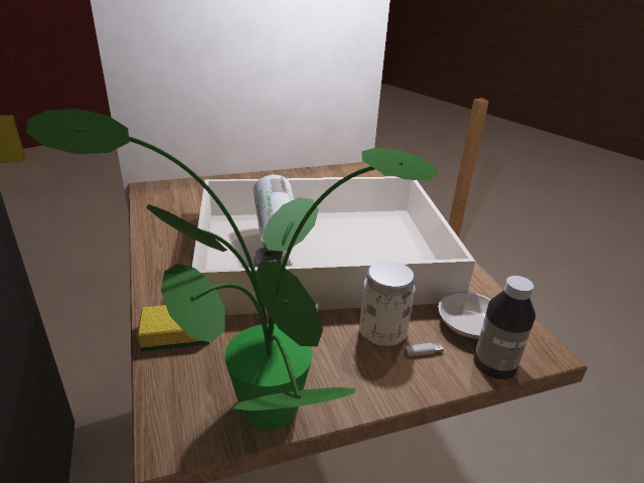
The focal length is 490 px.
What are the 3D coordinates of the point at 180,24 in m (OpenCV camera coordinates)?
(-0.268, -0.410, 0.934)

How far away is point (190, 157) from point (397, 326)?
64.7 cm

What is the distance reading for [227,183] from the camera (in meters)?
0.912

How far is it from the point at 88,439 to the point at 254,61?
1.065 m

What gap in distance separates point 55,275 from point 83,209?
55.6cm

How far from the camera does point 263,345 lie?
533mm

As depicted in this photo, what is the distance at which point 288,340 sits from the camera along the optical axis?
21.31 inches

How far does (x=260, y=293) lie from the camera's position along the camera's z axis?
480 mm

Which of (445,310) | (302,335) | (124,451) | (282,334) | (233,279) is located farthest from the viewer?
(124,451)

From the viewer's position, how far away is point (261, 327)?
0.557m

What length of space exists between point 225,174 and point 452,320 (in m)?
0.633

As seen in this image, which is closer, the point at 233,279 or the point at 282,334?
the point at 282,334

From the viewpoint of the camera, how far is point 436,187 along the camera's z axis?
2.802 m

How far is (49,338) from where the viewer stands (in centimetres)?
163.5

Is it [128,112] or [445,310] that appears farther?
[128,112]

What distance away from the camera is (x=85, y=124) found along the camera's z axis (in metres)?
0.391

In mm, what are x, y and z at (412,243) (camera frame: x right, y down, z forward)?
(162, 3, 888)

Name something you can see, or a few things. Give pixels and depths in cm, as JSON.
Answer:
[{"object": "bottle", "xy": [505, 329], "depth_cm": 58.0}, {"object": "jar", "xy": [386, 303], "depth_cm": 61.7}, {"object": "bowl", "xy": [464, 312], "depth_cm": 72.3}, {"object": "plug", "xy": [423, 349], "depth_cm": 64.5}]
